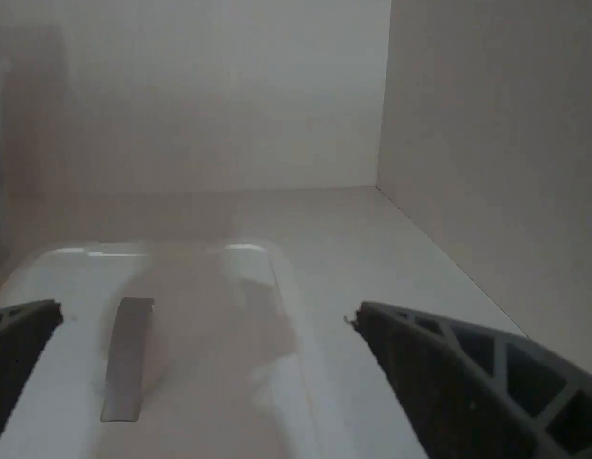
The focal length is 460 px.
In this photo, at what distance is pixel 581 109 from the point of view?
0.358 meters

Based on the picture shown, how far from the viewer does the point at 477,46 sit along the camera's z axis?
47.9cm

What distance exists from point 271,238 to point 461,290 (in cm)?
22.6

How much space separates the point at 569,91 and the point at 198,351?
1.200 feet

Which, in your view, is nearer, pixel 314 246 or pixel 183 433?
pixel 183 433

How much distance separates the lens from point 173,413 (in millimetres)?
317

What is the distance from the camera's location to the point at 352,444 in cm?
31.0

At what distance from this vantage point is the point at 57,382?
1.066ft

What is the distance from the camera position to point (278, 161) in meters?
0.730

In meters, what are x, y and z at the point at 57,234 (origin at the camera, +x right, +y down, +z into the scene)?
(-0.305, 0.011, 0.557)

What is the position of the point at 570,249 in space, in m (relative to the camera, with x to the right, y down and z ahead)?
(0.227, 0.018, 0.388)

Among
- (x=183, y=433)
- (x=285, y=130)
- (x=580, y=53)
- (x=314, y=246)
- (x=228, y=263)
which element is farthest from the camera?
(x=285, y=130)

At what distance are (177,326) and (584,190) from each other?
1.150ft

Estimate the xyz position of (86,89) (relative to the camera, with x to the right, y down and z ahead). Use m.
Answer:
(-0.301, -0.203, 0.617)

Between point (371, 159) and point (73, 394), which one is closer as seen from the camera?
point (73, 394)

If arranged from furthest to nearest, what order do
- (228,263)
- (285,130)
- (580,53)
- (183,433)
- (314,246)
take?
(285,130)
(314,246)
(228,263)
(580,53)
(183,433)

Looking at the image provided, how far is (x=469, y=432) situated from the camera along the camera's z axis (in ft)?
0.265

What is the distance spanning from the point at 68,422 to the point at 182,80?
0.493 metres

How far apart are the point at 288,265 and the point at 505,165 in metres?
0.240

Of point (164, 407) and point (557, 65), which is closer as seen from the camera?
point (164, 407)

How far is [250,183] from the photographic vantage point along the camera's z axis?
73.6cm

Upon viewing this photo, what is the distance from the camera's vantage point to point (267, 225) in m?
0.620
